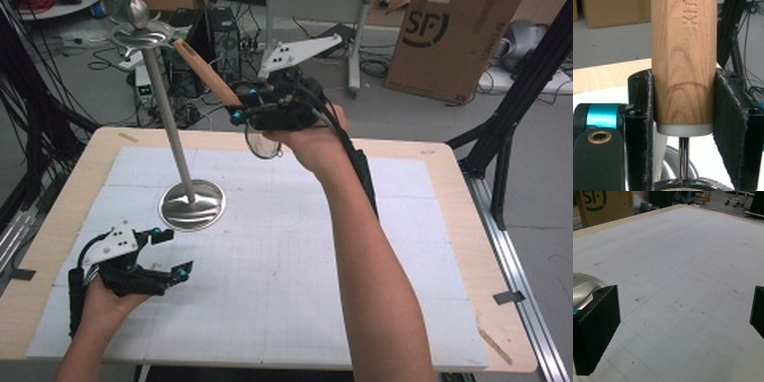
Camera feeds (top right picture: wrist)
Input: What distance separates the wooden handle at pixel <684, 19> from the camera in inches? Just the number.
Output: 3.8
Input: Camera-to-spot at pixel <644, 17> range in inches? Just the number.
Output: 77.1
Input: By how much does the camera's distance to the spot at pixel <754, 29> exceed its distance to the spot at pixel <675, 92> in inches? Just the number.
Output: 79.6
